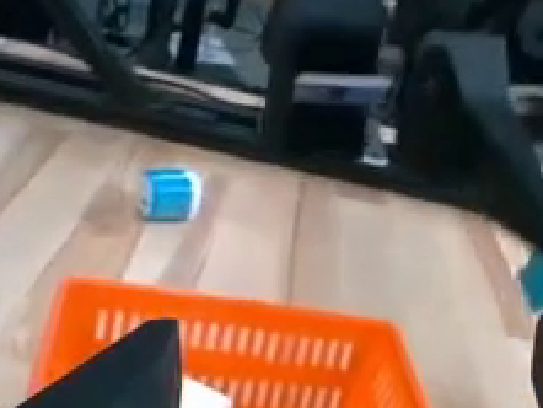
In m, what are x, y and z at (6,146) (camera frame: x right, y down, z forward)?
(-0.195, -0.042, 0.598)

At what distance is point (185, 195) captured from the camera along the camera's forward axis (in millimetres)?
539

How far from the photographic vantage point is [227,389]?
37.2 cm

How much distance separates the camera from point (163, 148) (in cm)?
65.9

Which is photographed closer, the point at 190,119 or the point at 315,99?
the point at 315,99

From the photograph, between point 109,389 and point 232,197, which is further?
point 232,197

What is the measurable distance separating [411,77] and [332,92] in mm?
28

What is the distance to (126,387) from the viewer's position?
8.4cm

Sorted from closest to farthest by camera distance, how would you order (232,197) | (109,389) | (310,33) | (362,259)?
(109,389), (310,33), (362,259), (232,197)

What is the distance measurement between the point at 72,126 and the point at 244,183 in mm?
151

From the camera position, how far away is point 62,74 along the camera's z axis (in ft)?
2.31

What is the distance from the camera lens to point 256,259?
527mm

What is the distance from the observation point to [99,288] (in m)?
0.35

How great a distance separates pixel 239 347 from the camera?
1.200 feet

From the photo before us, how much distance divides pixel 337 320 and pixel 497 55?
152mm

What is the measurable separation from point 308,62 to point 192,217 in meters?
0.30

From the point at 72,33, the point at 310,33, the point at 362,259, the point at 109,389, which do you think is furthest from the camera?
the point at 72,33

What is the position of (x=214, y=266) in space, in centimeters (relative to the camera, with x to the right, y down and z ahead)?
(-3.5, 3.9, 50.5)

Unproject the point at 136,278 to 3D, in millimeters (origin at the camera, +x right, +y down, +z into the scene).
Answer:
(-79, 44, 472)

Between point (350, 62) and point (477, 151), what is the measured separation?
5.5cm

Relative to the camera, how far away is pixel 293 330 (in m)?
0.37

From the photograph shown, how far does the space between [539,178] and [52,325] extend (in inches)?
7.57

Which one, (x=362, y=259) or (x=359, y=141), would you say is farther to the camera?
(x=362, y=259)
